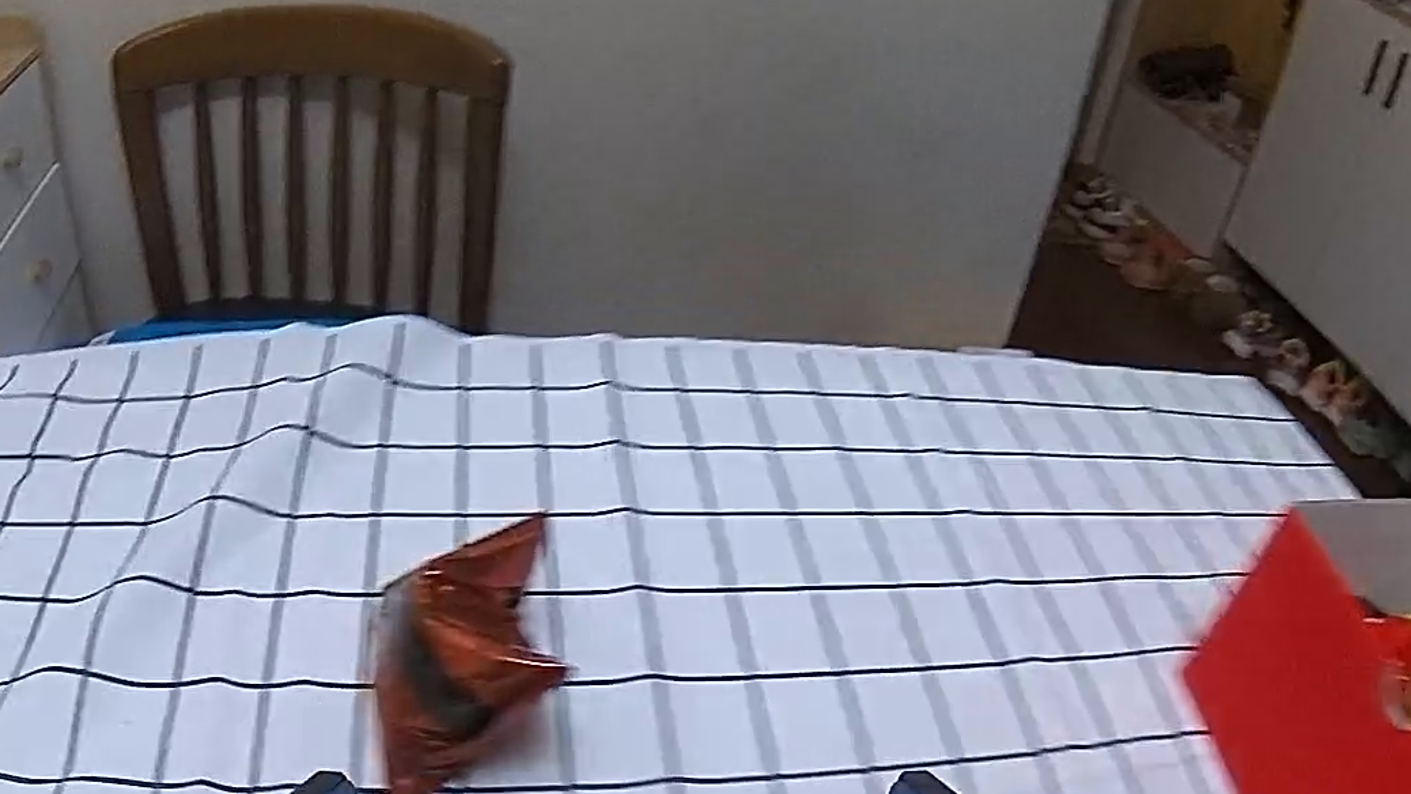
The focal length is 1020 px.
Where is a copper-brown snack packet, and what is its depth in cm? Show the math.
Location: (457, 666)
Endpoints: (375, 678), (542, 655)
Size in pixels = √((542 - 375)² + (678 - 655)²) = 169 px
Real size ≈ 5.9 cm
Distance = focal length · real size / size in pixels = 1020 · 5.9 / 169 = 35.6 cm
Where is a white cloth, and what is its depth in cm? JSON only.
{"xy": [41, 611], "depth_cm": 38.2}
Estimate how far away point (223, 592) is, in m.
0.402
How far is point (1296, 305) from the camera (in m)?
2.066
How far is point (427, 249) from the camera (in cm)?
108.0
